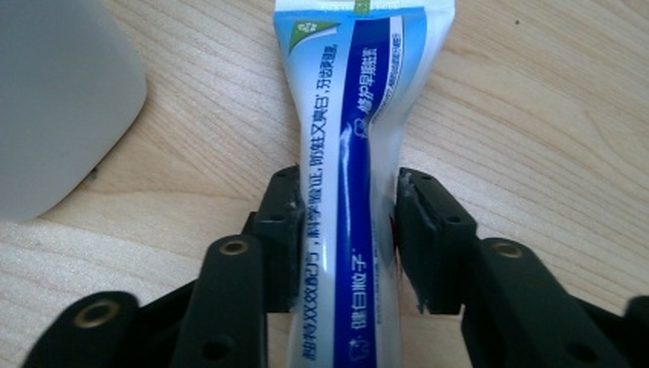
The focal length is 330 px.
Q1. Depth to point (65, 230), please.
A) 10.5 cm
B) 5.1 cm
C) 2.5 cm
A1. A)

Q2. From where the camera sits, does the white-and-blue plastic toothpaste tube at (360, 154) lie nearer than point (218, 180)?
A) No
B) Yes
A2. B)

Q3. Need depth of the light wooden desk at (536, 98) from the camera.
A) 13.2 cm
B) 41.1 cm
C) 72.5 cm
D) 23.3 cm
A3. A)

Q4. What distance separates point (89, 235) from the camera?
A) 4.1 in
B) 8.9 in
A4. A)

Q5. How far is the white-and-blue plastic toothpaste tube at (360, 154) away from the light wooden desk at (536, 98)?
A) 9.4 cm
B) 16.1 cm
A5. A)

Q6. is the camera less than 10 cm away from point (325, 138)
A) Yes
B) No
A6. A)

